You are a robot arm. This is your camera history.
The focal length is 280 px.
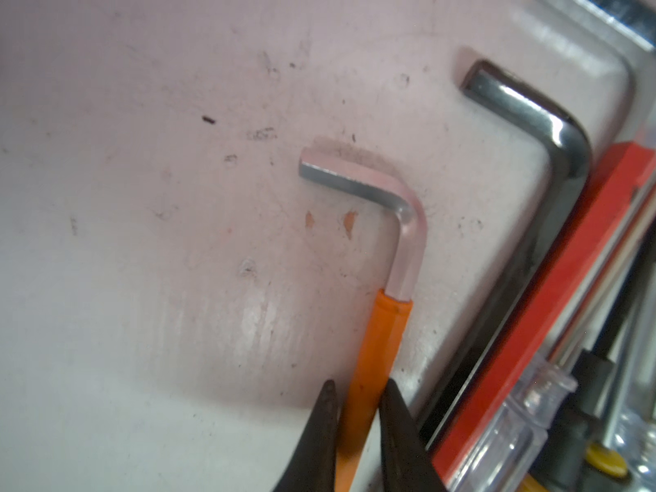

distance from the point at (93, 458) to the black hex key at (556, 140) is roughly 0.184 m
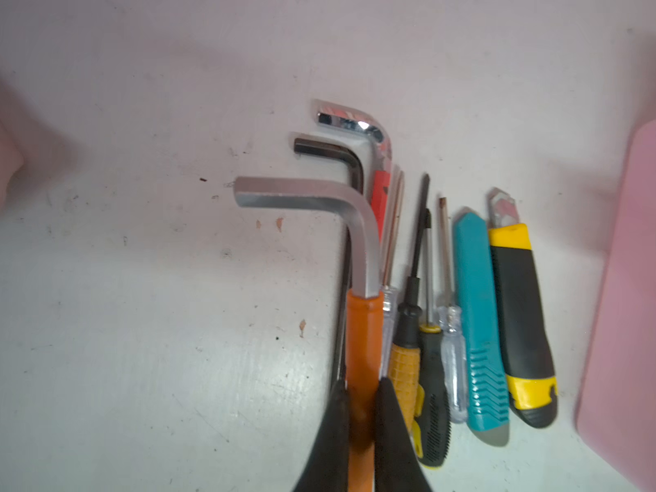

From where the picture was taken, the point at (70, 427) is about 0.171 m away.
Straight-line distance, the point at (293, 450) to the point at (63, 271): 0.166 m.
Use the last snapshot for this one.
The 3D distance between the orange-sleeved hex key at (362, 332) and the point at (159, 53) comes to 0.182 m.
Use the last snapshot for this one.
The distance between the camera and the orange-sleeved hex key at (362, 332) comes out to 0.082 m.
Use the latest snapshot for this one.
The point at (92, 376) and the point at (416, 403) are 0.192 m apart.
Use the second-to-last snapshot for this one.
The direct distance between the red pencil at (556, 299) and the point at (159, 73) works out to 0.128 m.
